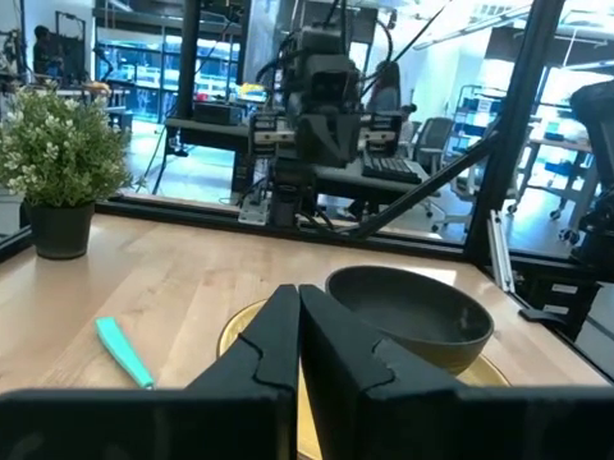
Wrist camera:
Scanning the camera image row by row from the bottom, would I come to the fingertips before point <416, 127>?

Yes.

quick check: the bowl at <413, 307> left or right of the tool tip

It's right for the bowl at <413, 307>.

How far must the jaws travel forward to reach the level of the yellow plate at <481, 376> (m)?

Roughly 0.228 metres ahead of the tips.

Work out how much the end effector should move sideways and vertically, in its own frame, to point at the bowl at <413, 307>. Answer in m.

Move 0.145 metres right and 0.161 metres down.

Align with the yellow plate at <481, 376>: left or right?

Should be right.

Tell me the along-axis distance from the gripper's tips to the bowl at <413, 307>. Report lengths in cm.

27.8 centimetres forward.

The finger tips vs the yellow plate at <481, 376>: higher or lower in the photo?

The finger tips are higher in the photo.

